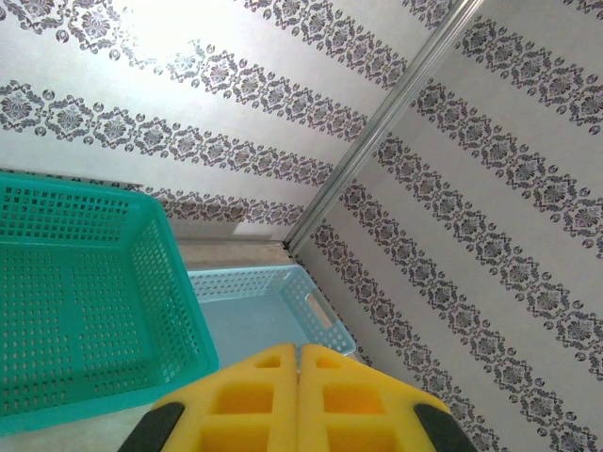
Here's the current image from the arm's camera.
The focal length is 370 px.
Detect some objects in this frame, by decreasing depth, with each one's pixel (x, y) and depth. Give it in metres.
light blue plastic basket: [246, 311]; 0.703 m
green plastic basket: [101, 314]; 0.536 m

